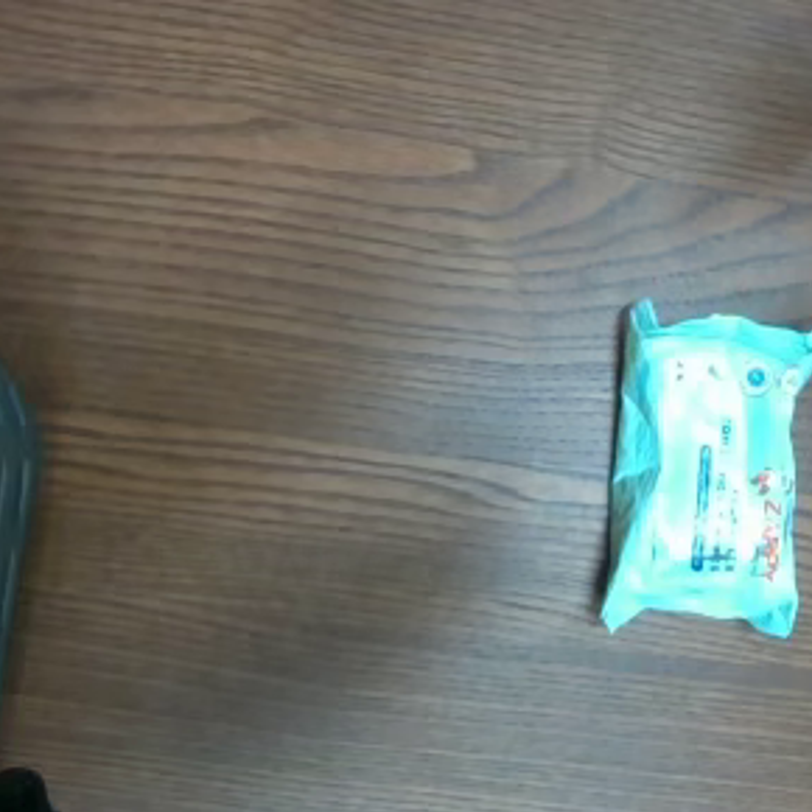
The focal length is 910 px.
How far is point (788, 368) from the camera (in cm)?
35.3
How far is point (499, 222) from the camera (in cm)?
36.3
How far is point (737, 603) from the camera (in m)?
0.362
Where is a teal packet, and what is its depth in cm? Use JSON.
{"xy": [721, 368], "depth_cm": 35.2}
